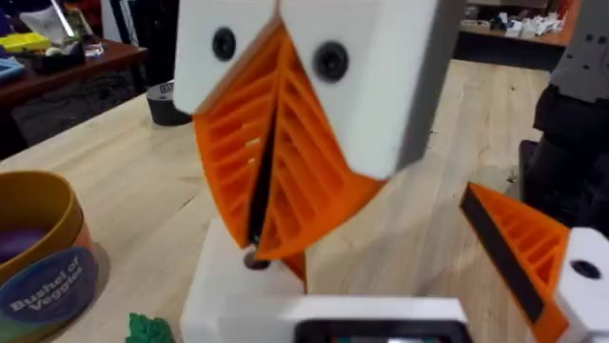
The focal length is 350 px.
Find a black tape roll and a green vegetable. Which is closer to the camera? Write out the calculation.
Black tape roll: pixel (166, 103), depth ~ 59.1 cm
Green vegetable: pixel (147, 328), depth ~ 27.8 cm
Compare the depths: 27.8 < 59.1
Closer: green vegetable
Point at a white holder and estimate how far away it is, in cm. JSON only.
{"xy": [224, 287], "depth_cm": 12.0}
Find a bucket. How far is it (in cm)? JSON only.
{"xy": [48, 186], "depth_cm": 33.6}
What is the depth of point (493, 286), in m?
0.338
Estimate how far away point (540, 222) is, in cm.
17.3
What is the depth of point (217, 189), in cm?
15.7
